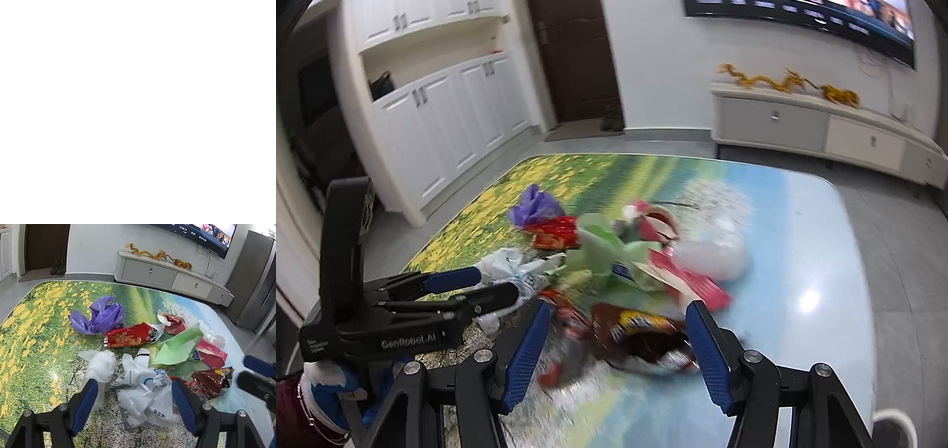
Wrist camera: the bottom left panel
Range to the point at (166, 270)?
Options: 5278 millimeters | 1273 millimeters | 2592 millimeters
1273 millimeters
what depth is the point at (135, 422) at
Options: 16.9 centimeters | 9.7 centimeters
9.7 centimeters
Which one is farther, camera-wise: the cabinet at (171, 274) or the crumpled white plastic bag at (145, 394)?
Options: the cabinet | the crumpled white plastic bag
the cabinet
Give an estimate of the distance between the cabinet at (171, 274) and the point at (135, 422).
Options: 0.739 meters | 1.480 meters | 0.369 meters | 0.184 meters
1.480 meters
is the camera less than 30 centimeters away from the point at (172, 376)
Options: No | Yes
Yes
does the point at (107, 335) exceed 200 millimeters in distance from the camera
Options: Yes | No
No
